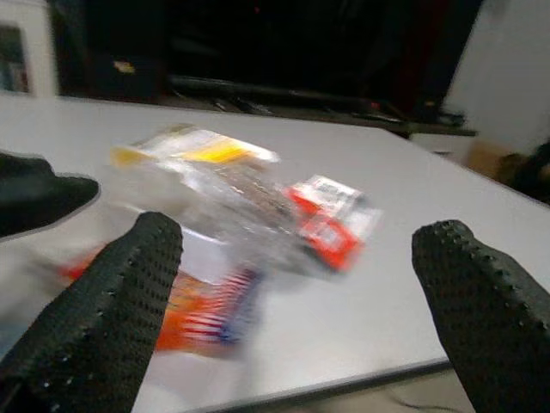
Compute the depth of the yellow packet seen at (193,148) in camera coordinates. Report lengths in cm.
Somewhere near 32 centimetres.
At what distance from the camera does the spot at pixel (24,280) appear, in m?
0.23 metres from the camera.
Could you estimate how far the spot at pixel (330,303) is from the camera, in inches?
It's about 11 inches away.
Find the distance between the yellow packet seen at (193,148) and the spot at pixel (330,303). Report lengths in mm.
Best guess: 180 millimetres.
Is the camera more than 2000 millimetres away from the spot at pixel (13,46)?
No
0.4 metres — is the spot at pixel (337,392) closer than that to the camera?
Yes
